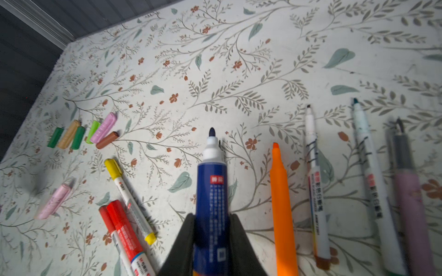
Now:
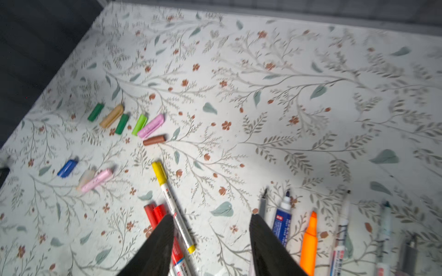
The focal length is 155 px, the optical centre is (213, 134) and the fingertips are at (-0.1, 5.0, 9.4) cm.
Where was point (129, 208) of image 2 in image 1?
[87, 219]
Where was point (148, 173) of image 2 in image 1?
[105, 175]
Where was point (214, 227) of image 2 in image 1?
[174, 206]
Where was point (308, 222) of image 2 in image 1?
[272, 157]
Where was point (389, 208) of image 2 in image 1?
[359, 104]
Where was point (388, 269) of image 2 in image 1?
[379, 173]
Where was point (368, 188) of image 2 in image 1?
[330, 95]
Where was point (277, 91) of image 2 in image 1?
[216, 47]
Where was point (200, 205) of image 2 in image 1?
[157, 187]
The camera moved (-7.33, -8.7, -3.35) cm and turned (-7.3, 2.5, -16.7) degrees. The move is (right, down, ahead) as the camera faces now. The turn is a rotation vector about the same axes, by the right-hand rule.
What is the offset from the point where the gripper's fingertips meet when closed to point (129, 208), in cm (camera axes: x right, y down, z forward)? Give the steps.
Same point in image 1: (87, 219)
Lens distortion: small
Without the rotation = (87, 219) rotated by (7.3, -2.5, 16.7) degrees = (65, 158)
Shift in x = 65 - 129 = -64 px
Pixels from centre = 65 - 213 = -148 px
Depth = (focal length × move right - pixels from centre × move ahead) / shift = (155 × (-7.33) - (-148) × (-3.35)) / (-64) = (-1136.15 - 495.8) / (-64) = -1631.95 / (-64) = 25.5 cm
Right of the camera ≈ -13.7 cm
Down from the camera ≈ 11.5 cm
Offset = (right, down, depth) - fingertips = (-13.7, 11.5, 25.5) - (-0.1, 5.0, 9.4) = (-13.6, 6.5, 16.1) cm
Would the fingertips close on that exact spot? no
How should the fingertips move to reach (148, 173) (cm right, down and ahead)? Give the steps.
Same point in image 1: (105, 175)
Lens distortion: small
Without the rotation = (105, 175) rotated by (7.3, -2.5, 16.7) degrees = (92, 122)
Shift in x = 92 - 148 = -56 px
Pixels from centre = 92 - 213 = -121 px
Depth = (focal length × move right - pixels from centre × move ahead) / shift = (155 × (-7.33) - (-121) × (-3.35)) / (-56) = (-1136.15 - 405.35) / (-56) = -1541.5 / (-56) = 27.5 cm
Right of the camera ≈ -11.4 cm
Down from the camera ≈ 6.5 cm
Offset = (right, down, depth) - fingertips = (-11.4, 6.5, 27.5) - (-0.1, 5.0, 9.4) = (-11.3, 1.5, 18.1) cm
Would the fingertips close on that exact spot? no
